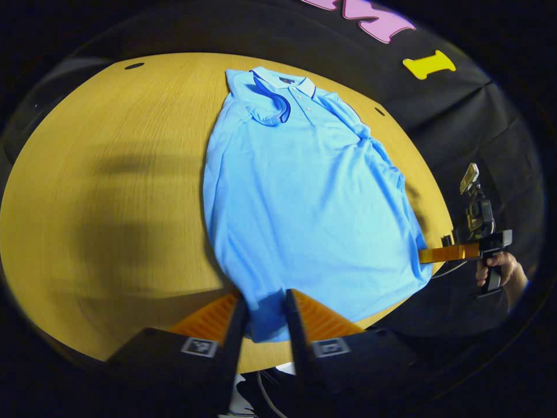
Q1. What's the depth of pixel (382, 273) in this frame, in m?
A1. around 0.204 metres

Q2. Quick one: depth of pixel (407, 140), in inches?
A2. around 22.0 inches

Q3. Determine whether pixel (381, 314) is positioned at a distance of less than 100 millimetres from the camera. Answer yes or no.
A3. no

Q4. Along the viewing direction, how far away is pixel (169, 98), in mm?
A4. around 193 millimetres

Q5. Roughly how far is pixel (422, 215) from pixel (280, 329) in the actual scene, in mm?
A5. around 407 millimetres

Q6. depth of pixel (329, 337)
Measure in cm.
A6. around 7.1 centimetres

